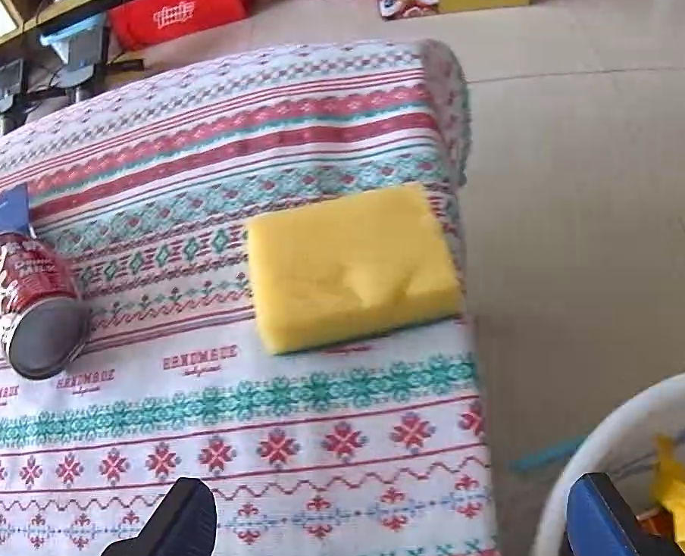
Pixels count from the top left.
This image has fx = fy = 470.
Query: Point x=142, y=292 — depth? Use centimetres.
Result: ~29.4 cm.
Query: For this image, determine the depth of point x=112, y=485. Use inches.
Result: ~9.0 in.
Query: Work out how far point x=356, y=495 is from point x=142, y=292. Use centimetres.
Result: ~17.6 cm.
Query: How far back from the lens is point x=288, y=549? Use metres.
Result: ~0.195 m.
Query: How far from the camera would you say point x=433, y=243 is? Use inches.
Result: ~9.2 in.
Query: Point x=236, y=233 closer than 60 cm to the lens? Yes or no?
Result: Yes.
